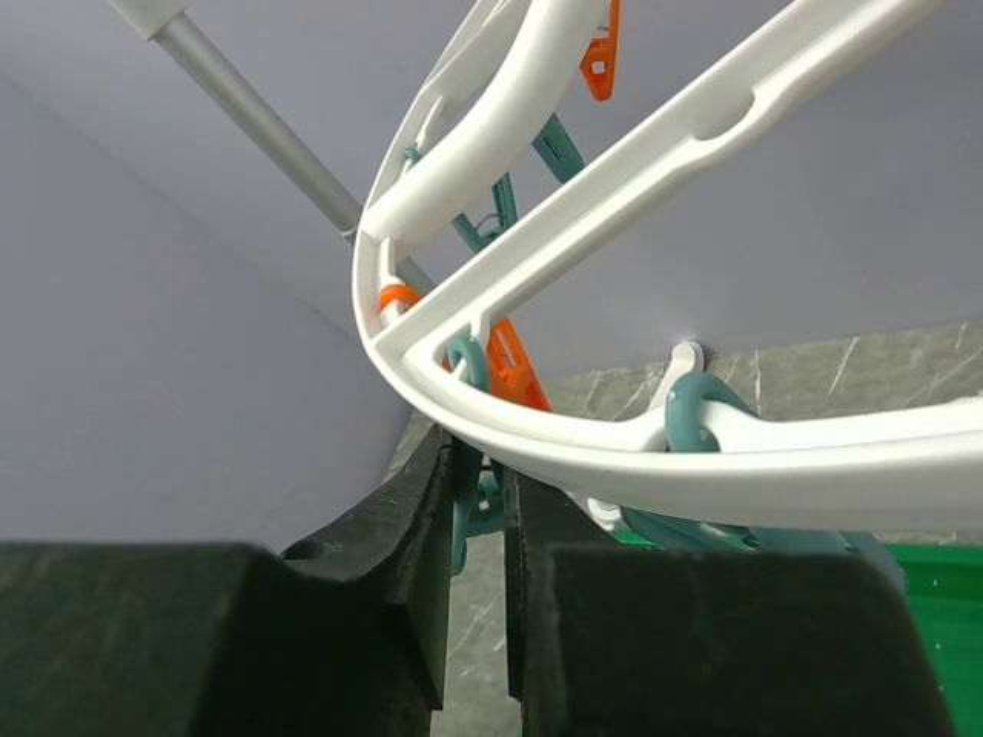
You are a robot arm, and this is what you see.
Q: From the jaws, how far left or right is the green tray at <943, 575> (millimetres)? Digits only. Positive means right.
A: 285
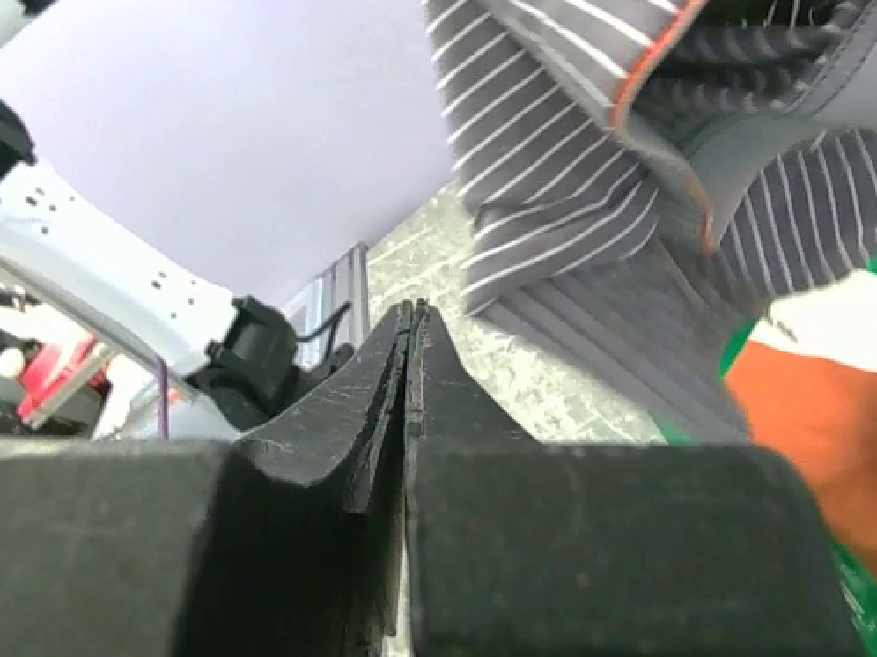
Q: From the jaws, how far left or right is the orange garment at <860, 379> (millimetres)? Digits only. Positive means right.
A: 194
